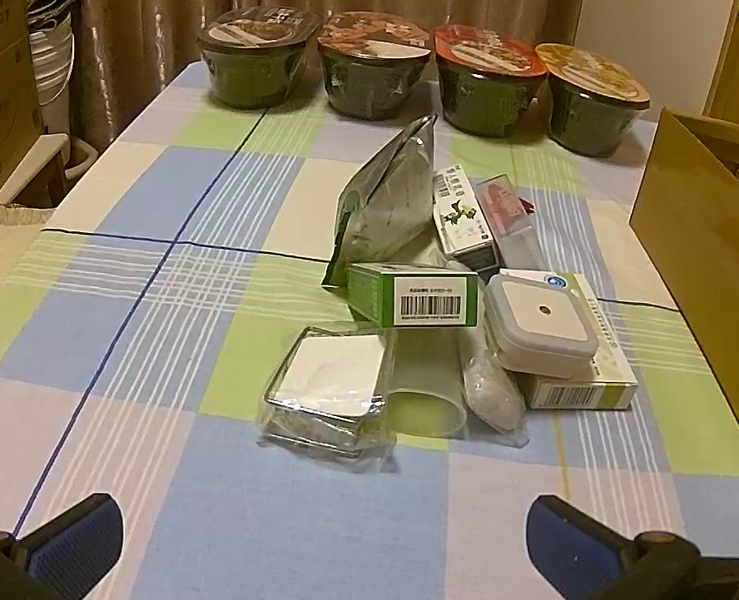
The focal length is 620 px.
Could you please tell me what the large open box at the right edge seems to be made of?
It seems to be made of brown cardboard.
How far off is the flat white carton at pixel (578,390) from whoever took this picture? (in centimetres) Digits only.
36.8
i need the depth for the checked tablecloth at pixel (189,451)
(in centimetres) Digits only.
33.1
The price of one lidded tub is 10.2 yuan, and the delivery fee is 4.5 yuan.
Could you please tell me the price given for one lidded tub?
10.2 yuan
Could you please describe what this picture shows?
A table with a checked cloth holds a pile of small boxes and packages, with a row of lidded tubs behind them and gripper fingers at the bottom edge.
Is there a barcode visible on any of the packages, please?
Yes, there is.
